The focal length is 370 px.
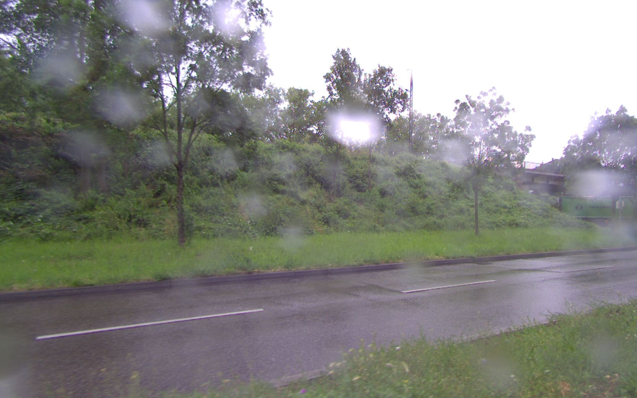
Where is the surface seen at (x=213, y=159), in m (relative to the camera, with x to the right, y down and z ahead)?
(-5.91, -2.15, 21.29)

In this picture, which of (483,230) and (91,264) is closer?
(91,264)

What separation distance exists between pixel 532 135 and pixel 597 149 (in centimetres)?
1360

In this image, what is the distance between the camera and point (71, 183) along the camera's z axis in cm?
1684

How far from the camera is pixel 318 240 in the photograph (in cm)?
1383

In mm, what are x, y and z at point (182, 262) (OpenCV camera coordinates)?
(-3306, 1482, 9230)

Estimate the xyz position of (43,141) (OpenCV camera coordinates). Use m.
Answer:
(-12.62, -2.52, 17.80)

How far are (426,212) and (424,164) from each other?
8919mm

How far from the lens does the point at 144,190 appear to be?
57.1 feet

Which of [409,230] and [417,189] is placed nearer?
[409,230]

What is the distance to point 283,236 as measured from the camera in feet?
50.0

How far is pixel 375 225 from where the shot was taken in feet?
62.0

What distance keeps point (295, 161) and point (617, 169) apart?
2202 cm

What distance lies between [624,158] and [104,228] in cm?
3322

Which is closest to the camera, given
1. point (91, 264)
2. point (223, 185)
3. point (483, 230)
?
point (91, 264)

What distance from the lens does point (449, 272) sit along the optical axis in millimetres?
12933

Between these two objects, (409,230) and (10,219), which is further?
(409,230)

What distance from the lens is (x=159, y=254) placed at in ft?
36.4

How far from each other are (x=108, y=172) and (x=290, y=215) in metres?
8.56

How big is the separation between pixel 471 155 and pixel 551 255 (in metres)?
5.93

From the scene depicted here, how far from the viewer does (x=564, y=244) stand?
53.6ft

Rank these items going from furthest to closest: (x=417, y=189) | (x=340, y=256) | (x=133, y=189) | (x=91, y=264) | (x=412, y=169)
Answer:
(x=412, y=169) > (x=417, y=189) > (x=133, y=189) > (x=340, y=256) > (x=91, y=264)

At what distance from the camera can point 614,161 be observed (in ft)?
89.8
